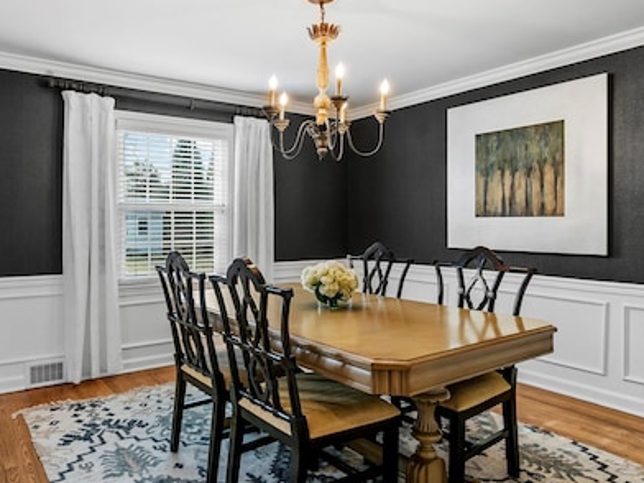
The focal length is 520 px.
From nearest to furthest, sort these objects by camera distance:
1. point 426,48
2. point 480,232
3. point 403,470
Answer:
point 403,470 < point 426,48 < point 480,232

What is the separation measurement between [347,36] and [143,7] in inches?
50.9

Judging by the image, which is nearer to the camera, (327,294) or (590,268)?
(327,294)

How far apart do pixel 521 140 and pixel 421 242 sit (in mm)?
1253

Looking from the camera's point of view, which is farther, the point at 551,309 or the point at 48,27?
the point at 551,309

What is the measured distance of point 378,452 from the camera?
2386 millimetres

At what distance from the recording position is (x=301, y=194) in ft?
17.3

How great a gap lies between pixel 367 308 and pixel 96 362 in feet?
7.55

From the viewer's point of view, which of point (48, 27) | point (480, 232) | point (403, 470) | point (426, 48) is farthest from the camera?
point (480, 232)

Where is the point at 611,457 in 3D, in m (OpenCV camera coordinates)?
(1.49, 1.12, 2.90)

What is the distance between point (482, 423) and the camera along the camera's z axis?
10.8 feet

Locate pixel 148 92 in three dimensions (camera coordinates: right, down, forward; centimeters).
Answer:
(-144, -123, 412)

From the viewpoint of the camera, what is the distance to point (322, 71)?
2743mm

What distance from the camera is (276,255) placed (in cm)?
511

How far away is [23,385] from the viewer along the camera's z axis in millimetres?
3545

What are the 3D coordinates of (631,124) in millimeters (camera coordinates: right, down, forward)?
(1972, -760, 3611)

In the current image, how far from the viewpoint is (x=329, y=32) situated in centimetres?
276

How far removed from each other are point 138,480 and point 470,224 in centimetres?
320

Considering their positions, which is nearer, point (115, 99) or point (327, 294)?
point (327, 294)

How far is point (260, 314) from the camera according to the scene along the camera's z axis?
1.88 metres

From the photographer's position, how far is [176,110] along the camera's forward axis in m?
4.34

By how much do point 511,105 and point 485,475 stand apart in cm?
275

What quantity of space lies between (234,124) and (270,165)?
0.50 meters
